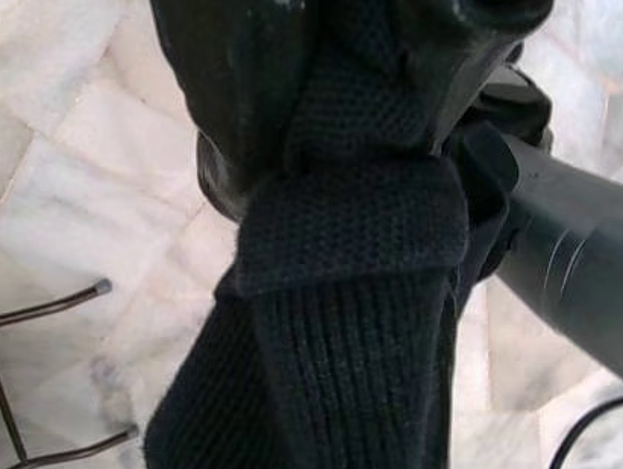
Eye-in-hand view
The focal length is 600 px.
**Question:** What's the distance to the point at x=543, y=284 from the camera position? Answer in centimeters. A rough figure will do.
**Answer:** Somewhere near 29 cm.

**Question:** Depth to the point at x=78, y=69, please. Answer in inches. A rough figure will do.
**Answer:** That's 32 in.

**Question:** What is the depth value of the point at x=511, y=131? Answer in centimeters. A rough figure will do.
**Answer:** I'd say 40 cm.

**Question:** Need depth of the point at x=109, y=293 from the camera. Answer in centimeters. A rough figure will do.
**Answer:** Roughly 103 cm from the viewpoint.

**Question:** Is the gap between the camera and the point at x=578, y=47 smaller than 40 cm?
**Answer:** No.

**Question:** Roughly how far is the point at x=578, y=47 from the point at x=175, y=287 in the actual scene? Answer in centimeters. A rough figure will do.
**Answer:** Approximately 70 cm.

